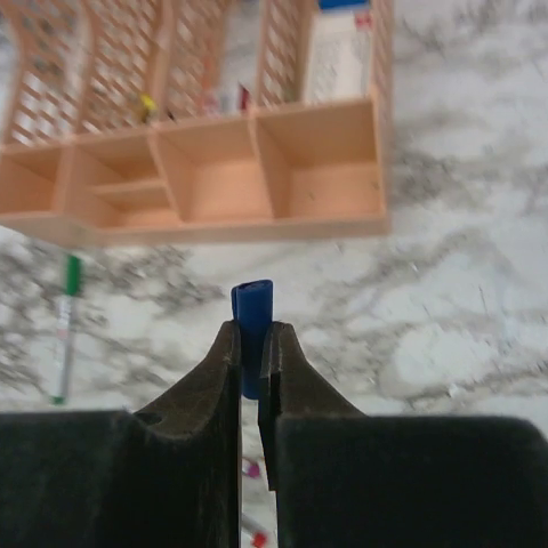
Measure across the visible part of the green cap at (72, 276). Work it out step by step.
Physical size ≈ 3.8 cm
Edges: (72, 255), (72, 295)
Size in pixels = 295 − 255 = 40 px
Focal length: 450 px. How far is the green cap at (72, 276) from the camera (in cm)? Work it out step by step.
Depth = focal length × physical size ÷ size in pixels = 450 × 3.8 ÷ 40 = 42.8 cm
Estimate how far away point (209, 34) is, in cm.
40.8
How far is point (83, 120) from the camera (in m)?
0.368
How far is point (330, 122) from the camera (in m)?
0.306
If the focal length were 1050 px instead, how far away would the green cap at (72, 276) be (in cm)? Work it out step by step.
Depth = focal length × physical size ÷ size in pixels = 1050 × 3.8 ÷ 40 = 99.8 cm
